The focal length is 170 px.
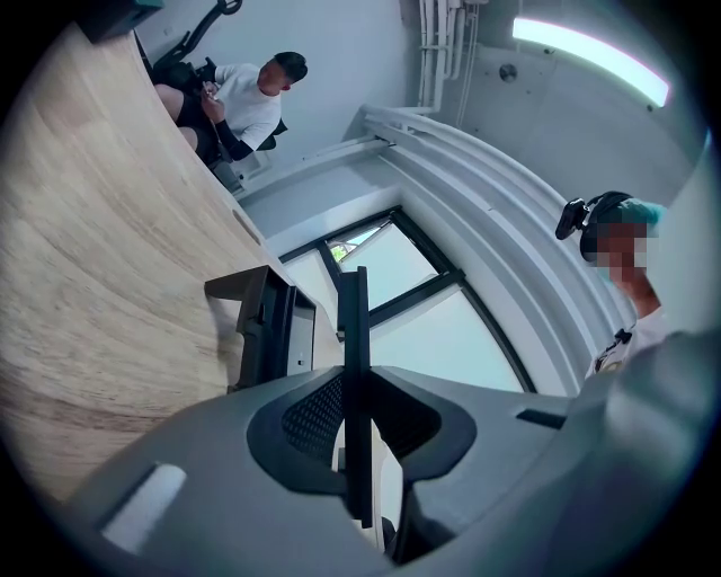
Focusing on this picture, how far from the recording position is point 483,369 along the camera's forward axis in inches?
39.15

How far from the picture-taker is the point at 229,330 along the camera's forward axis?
0.172m

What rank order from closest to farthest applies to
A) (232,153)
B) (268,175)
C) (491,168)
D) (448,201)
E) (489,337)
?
(232,153)
(491,168)
(489,337)
(448,201)
(268,175)

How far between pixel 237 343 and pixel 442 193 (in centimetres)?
166.5

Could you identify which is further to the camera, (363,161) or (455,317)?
(363,161)

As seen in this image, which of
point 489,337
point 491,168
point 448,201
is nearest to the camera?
point 491,168

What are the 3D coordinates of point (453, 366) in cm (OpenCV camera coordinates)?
(65.1, 56.8, 104.0)

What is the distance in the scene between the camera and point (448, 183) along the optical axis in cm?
117.8

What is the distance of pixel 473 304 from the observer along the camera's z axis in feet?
3.811

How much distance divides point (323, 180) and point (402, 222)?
92.8cm

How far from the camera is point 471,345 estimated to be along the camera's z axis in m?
1.072

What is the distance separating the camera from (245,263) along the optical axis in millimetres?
288

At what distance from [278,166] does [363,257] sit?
1352 millimetres

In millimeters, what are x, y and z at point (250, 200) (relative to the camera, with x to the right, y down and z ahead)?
(-1262, -990, 1653)

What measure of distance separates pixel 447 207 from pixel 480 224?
0.963 ft

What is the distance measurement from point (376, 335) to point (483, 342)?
805 mm

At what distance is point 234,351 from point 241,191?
73.46 inches

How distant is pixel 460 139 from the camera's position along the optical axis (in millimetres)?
831

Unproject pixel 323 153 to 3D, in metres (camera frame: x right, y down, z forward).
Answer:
(-0.368, -1.346, 1.468)

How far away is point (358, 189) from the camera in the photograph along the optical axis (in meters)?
1.436

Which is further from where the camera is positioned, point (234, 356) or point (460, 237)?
point (460, 237)

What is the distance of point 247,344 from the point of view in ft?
0.437

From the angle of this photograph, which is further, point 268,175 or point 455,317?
point 268,175
